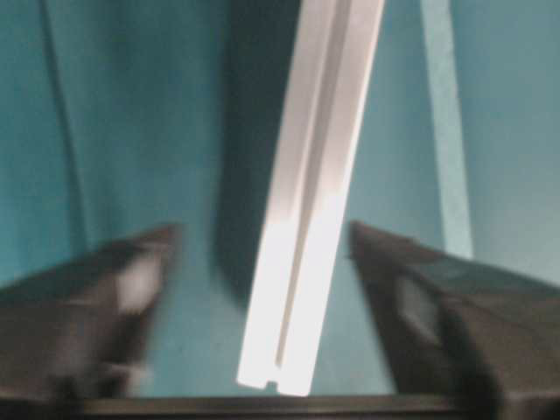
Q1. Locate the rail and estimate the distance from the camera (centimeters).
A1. x=315, y=192, 21 centimetres

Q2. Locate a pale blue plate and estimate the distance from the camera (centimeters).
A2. not visible

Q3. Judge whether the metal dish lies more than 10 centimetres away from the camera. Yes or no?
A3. can't see any metal dish

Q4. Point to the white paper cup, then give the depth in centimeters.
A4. white paper cup not visible

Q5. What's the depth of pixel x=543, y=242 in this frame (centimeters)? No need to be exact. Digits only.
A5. 26

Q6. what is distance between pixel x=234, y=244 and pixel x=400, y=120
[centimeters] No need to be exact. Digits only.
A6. 10

